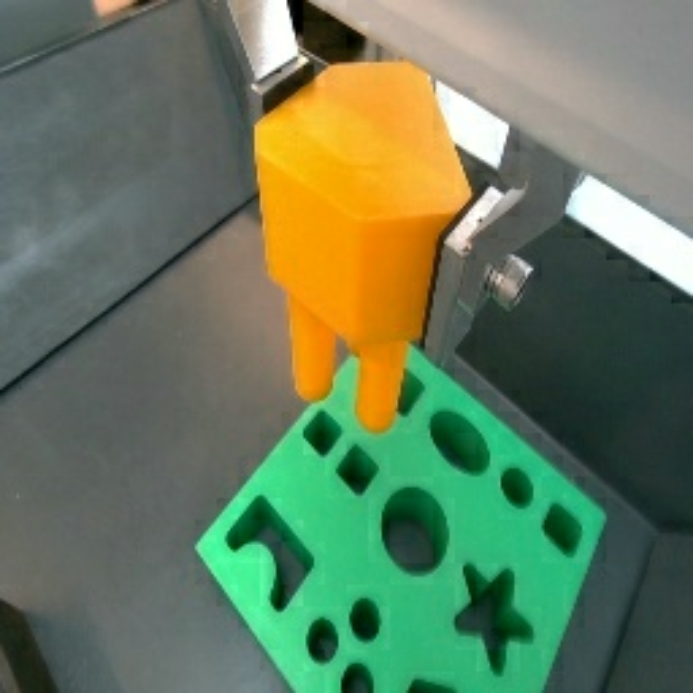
In camera coordinates, the spot at (169, 369) has a depth of 45cm.
Between the spot at (228, 407) and the spot at (212, 567), the more distant from the lens is the spot at (228, 407).
The distance from the camera to the spot at (90, 664) is 32cm.
Measured point to point, the spot at (212, 567) and the spot at (220, 607) are 5cm apart.
The z-distance from the camera to the spot at (220, 607) is 34cm.
From the camera's viewpoint, the closer of the spot at (567, 361) and the spot at (123, 653) is the spot at (123, 653).
